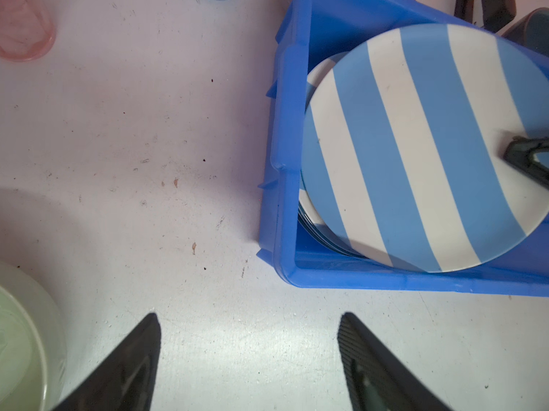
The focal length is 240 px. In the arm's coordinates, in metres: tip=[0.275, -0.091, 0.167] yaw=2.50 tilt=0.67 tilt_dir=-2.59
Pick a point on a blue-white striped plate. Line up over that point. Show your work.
Blue-white striped plate: pixel (419, 109)
Where the gripper would land: (202, 267)
Gap right in the image ≈ 0.187 m
Gap up in the image ≈ 0.140 m
Image right, in the arm's axes = (cos(yaw), sin(yaw)) = (cos(2.50), sin(2.50)) = (-0.801, 0.598)
Image up, in the arm's axes = (-sin(yaw), cos(yaw)) = (-0.598, -0.801)
Move = gap right × image right + gap up × image up = 0.187 × (-0.801, 0.598) + 0.140 × (-0.598, -0.801) = (-0.234, 0.000) m
New position = tip + move = (0.275, -0.091) + (-0.234, 0.000) = (0.041, -0.091) m
Length of the move = √((-0.234)² + 0.000²) = 0.234 m
Already lined up (within 0.02 m)? 0.234 ≥ 0.02, so no
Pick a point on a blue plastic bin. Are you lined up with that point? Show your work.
Blue plastic bin: pixel (341, 10)
Where the gripper would land: (202, 267)
Gap right in the image ≈ 0.113 m
Gap up in the image ≈ 0.227 m
Image right, in the arm's axes = (cos(yaw), sin(yaw)) = (cos(2.50), sin(2.50)) = (-0.801, 0.598)
Image up, in the arm's axes = (-sin(yaw), cos(yaw)) = (-0.598, -0.801)
Move = gap right × image right + gap up × image up = 0.113 × (-0.801, 0.598) + 0.227 × (-0.598, -0.801) = (-0.226, -0.114) m
New position = tip + move = (0.275, -0.091) + (-0.226, -0.114) = (0.049, -0.205) m
Length of the move = √((-0.226)² + (-0.114)²) = 0.253 m
Lined up (within 0.02 m)? 0.253 ≥ 0.02, so no
